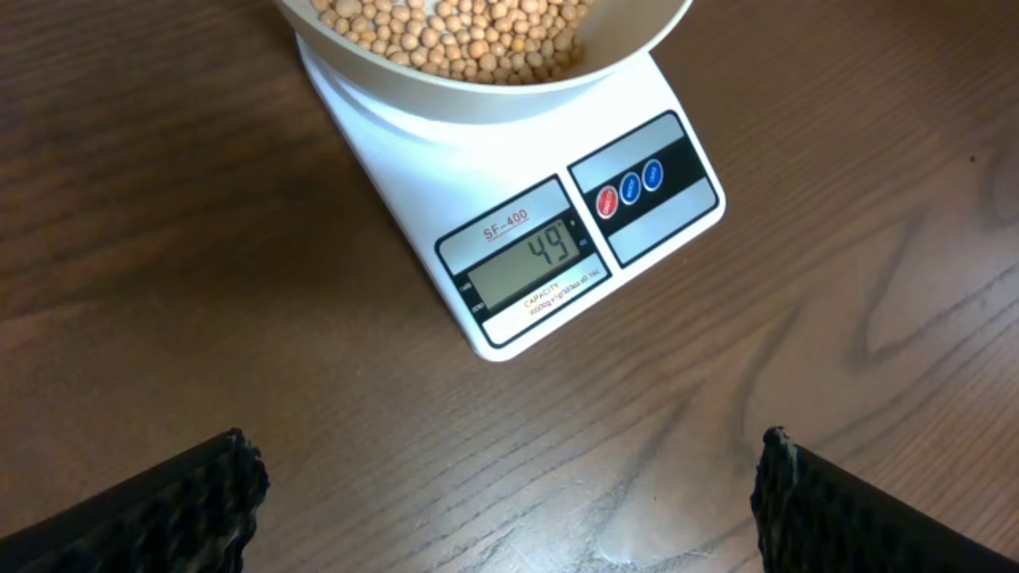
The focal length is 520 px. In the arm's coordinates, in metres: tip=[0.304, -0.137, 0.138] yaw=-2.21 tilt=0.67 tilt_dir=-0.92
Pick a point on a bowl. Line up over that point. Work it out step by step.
Bowl: pixel (628, 24)
Where the gripper would land: (441, 418)
Gap right in the picture ≈ 0.056 m
Gap up in the picture ≈ 0.145 m
Picture right, in the arm's axes = (cos(yaw), sin(yaw)) = (cos(-2.21), sin(-2.21)) = (-0.597, -0.803)
Picture up, in the arm's axes = (-sin(yaw), cos(yaw)) = (0.803, -0.597)
Move = gap right × picture right + gap up × picture up = 0.056 × (-0.597, -0.803) + 0.145 × (0.803, -0.597) = (0.083, -0.132) m
New position = tip + move = (0.304, -0.137) + (0.083, -0.132) = (0.387, -0.269) m
Distance to move = √(0.083² + (-0.132)²) = 0.156 m
Lined up to begin with (within 0.02 m)? 0.156 ≥ 0.02, so no
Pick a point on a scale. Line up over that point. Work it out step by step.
Scale: pixel (546, 201)
Where the gripper would land: (441, 418)
Gap right in the picture ≈ 0.044 m
Gap up in the picture ≈ 0.099 m
Picture right, in the arm's axes = (cos(yaw), sin(yaw)) = (cos(-2.21), sin(-2.21)) = (-0.597, -0.803)
Picture up, in the arm's axes = (-sin(yaw), cos(yaw)) = (0.803, -0.597)
Move = gap right × picture right + gap up × picture up = 0.044 × (-0.597, -0.803) + 0.099 × (0.803, -0.597) = (0.053, -0.094) m
New position = tip + move = (0.304, -0.137) + (0.053, -0.094) = (0.357, -0.231) m
Distance to move = √(0.053² + (-0.094)²) = 0.108 m
Lined up to begin with (within 0.02 m)? 0.108 ≥ 0.02, so no
